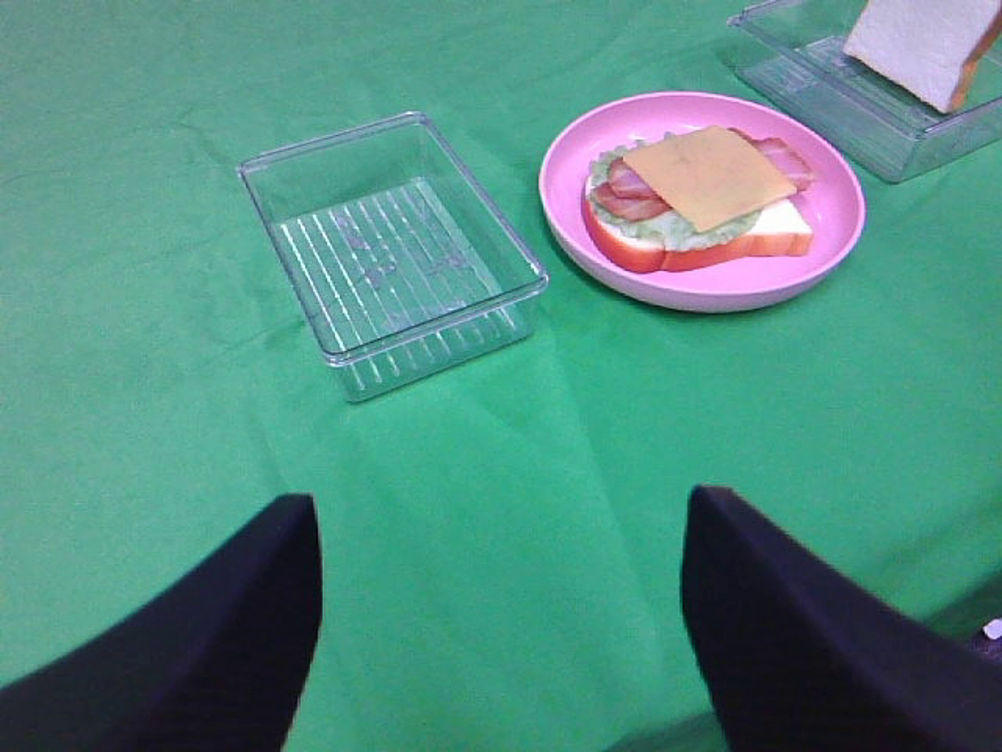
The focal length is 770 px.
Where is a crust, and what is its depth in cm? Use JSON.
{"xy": [628, 254], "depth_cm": 49.2}
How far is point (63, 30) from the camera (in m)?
0.722
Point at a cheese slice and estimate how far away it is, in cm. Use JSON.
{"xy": [714, 179], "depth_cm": 51.6}
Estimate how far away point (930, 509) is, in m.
0.393
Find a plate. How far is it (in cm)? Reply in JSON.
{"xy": [833, 204], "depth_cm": 51.8}
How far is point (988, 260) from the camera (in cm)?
50.8
